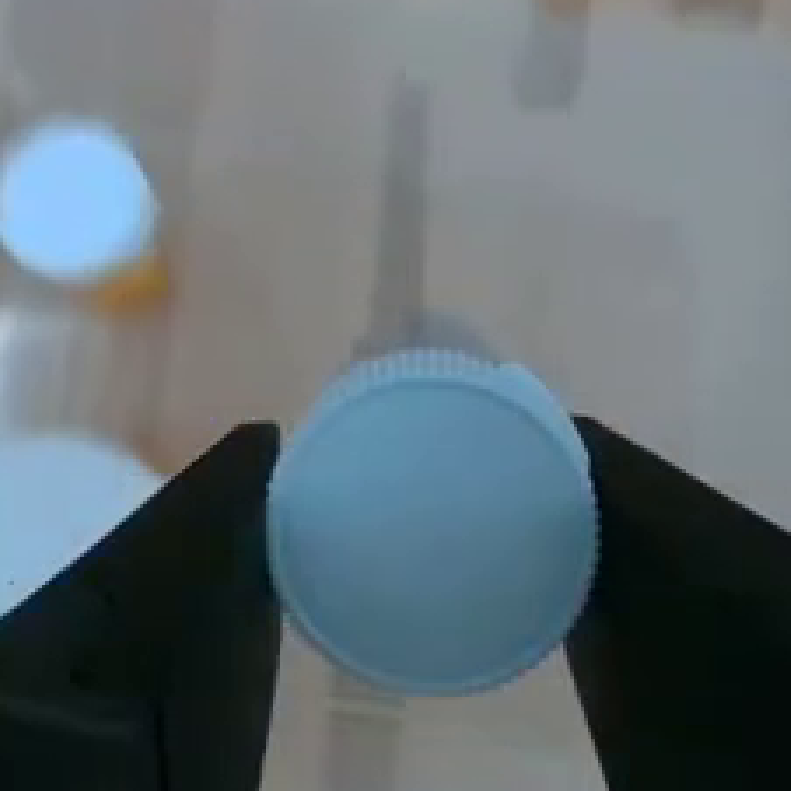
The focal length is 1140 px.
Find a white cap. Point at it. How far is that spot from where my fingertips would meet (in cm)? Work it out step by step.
Where the fingertips would meet: pixel (409, 473), depth ≈ 11.0 cm
White cap: pixel (71, 194), depth ≈ 18.8 cm
Ahead = object depth - fingertip depth = 18.8 - 11.0 = 7.8 cm
Right of the fingertips ≈ -4.9 cm
Down from the fingertips ≈ -3.2 cm
Distance = √(ahead² + right² + down²) = √(7.8² + (-4.9)² + (-3.2)²) = 9.8 cm
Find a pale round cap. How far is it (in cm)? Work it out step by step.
Position in the image: (428, 477)
Edge pixels: (432, 351), (432, 691)
Size in pixels = 691 - 351 = 340 px
Physical size ≈ 2.6 cm
Distance = focal length · physical size / size in pixels = 1140 · 2.6 / 340 = 8.7 cm
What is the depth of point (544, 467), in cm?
8.5
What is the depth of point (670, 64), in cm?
27.0
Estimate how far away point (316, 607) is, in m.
0.09
